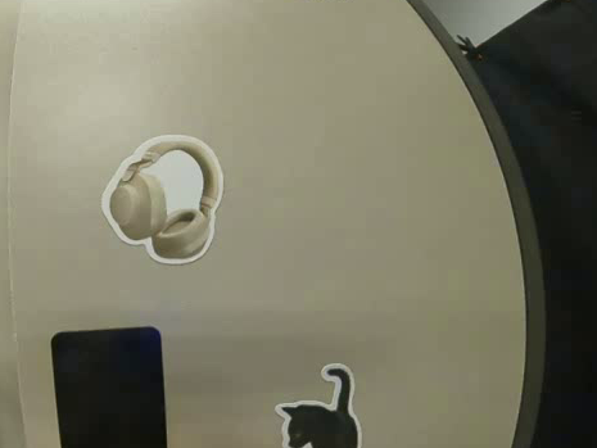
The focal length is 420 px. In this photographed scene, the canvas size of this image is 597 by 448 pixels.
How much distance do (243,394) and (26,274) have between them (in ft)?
0.334

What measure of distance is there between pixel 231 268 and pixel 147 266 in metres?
0.033

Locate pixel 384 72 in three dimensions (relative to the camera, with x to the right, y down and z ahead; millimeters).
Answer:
(56, -95, 215)

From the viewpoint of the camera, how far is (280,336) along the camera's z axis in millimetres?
156

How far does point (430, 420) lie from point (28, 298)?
0.626 feet

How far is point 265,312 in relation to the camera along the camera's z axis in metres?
0.156

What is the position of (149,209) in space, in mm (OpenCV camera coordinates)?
(-57, -7, 153)

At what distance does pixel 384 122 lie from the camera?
7.96 inches

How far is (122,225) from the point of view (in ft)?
0.486

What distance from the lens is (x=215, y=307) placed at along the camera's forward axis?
151mm

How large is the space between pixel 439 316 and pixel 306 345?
0.070 meters

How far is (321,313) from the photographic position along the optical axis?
0.164 meters

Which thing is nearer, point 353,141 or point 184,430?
point 184,430

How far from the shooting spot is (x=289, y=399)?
0.151 meters

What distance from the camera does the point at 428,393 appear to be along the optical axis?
0.174 meters

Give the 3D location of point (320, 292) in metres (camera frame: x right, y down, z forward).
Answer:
(0.009, 0.030, 0.166)

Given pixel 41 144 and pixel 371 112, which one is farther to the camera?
pixel 371 112

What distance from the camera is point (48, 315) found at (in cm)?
12.9

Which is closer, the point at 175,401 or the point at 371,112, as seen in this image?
the point at 175,401

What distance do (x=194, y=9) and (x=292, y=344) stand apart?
0.631ft
